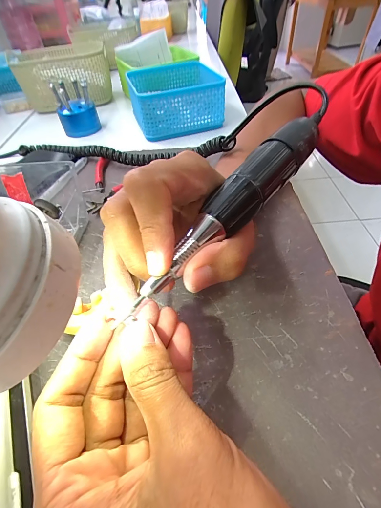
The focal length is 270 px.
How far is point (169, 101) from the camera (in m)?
0.402
